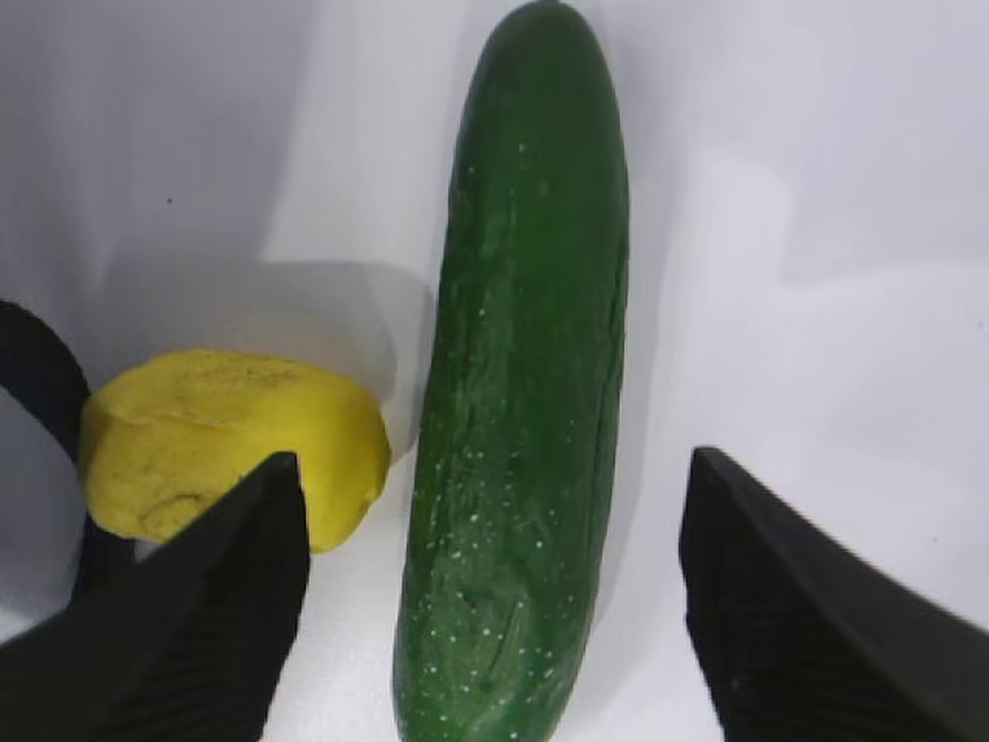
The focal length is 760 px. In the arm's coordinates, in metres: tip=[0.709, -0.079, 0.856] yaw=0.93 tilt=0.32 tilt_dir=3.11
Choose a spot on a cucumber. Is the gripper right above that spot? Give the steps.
Cucumber: pixel (527, 385)
Going straight down, the gripper lands at: (514, 449)
Offset right in the image ≈ 0.002 m
Offset up in the image ≈ 0.012 m
Image right, in the arm's axes = (cos(yaw), sin(yaw)) = (cos(0.93), sin(0.93)) = (0.598, 0.802)
Image up, in the arm's axes = (-sin(yaw), cos(yaw)) = (-0.802, 0.598)
Move = offset right × image right + offset up × image up = 0.002 × (0.598, 0.802) + 0.012 × (-0.802, 0.598) = (-0.008, 0.009) m
Target = tip + move = (0.709, -0.079) + (-0.008, 0.009) = (0.701, -0.070) m
Length of the move = √((-0.008)² + 0.009²) = 0.012 m
Lined up (within 0.02 m)? 0.012 < 0.02, so yes
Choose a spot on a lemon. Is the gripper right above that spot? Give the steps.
Lemon: pixel (232, 442)
Going straight down, the gripper lands at: (514, 449)
Offset right in the image ≈ -0.057 m
Offset up in the image ≈ 0.000 m
Image right, in the arm's axes = (cos(yaw), sin(yaw)) = (cos(0.93), sin(0.93)) = (0.598, 0.802)
Image up, in the arm's axes = (-sin(yaw), cos(yaw)) = (-0.802, 0.598)
Move = offset right × image right + offset up × image up = -0.057 × (0.598, 0.802) + 0.000 × (-0.802, 0.598) = (-0.034, -0.046) m
Target = tip + move = (0.709, -0.079) + (-0.034, -0.046) = (0.675, -0.125) m
Length of the move = √((-0.034)² + (-0.046)²) = 0.057 m
Lined up (within 0.02 m)? 0.057 ≥ 0.02, so no
